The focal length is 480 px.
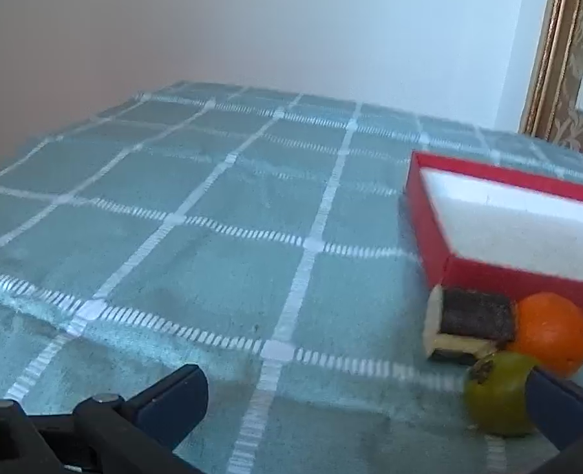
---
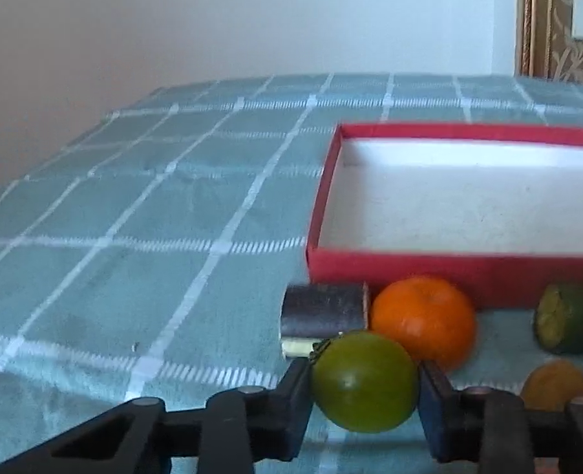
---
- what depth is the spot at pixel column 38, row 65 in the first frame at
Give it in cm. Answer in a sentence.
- The spot at pixel column 38, row 65 in the first frame appears at a camera distance of 80.1 cm.
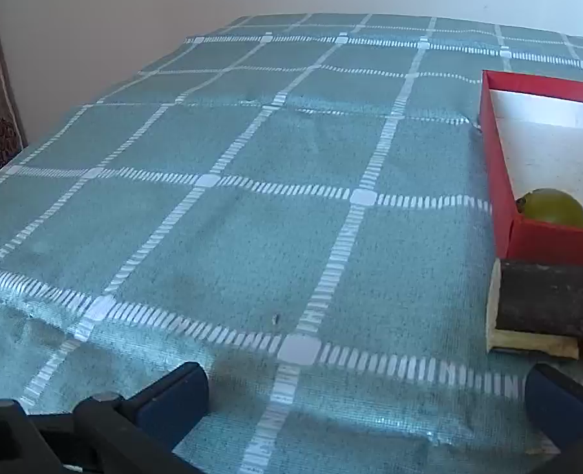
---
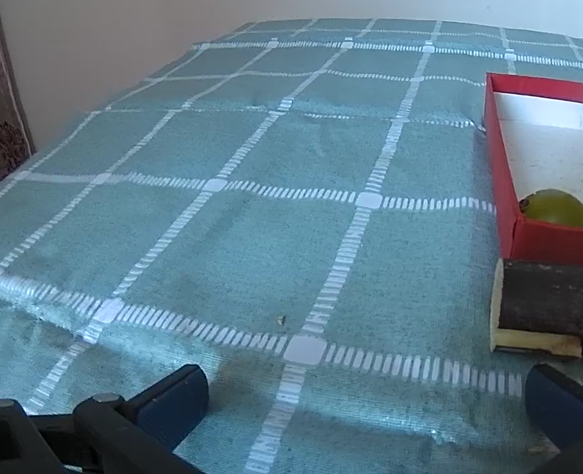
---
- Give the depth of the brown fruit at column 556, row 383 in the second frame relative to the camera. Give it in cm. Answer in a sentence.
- The brown fruit at column 556, row 383 in the second frame appears at a camera distance of 14.2 cm.
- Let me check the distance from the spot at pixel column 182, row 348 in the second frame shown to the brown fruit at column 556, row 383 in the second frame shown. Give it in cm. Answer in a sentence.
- The distance separating the spot at pixel column 182, row 348 in the second frame shown and the brown fruit at column 556, row 383 in the second frame shown is roughly 15.8 cm.
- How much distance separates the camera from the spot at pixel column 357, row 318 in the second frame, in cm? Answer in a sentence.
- The spot at pixel column 357, row 318 in the second frame is at a depth of 17.8 cm.
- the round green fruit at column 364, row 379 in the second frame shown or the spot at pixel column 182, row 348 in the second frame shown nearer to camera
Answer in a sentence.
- Checking the round green fruit at column 364, row 379 in the second frame shown against the spot at pixel column 182, row 348 in the second frame shown, the one with less depth is the round green fruit at column 364, row 379 in the second frame shown.
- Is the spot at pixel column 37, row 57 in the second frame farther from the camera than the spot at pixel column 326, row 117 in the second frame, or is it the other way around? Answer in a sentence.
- Between the spot at pixel column 326, row 117 in the second frame and the spot at pixel column 37, row 57 in the second frame, the one that lies farther from the camera is the spot at pixel column 37, row 57 in the second frame.
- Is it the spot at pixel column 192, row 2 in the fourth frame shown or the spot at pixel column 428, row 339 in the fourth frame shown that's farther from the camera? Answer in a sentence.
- Between the spot at pixel column 192, row 2 in the fourth frame shown and the spot at pixel column 428, row 339 in the fourth frame shown, the one lying at greater depth is the spot at pixel column 192, row 2 in the fourth frame shown.
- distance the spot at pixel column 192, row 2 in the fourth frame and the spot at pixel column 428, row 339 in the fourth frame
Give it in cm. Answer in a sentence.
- The distance from the spot at pixel column 192, row 2 in the fourth frame to the spot at pixel column 428, row 339 in the fourth frame is 80.7 cm.
